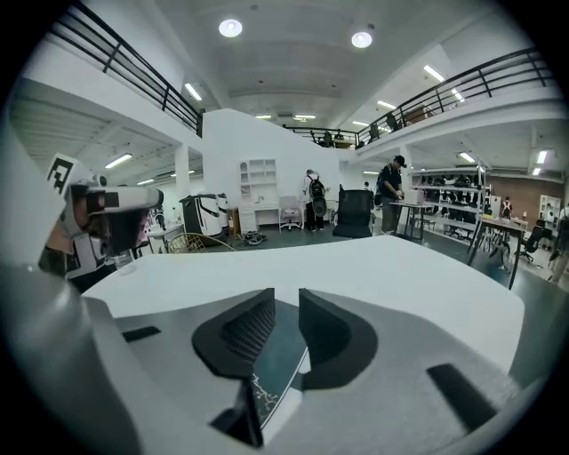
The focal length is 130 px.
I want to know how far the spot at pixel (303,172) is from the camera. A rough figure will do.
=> 359 centimetres
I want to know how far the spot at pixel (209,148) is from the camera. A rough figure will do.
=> 319 centimetres
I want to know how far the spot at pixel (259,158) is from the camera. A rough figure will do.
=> 333 centimetres
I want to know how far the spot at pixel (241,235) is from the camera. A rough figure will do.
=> 314 centimetres
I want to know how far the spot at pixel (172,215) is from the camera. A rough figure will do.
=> 551 centimetres
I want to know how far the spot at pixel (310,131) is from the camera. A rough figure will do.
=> 520 centimetres
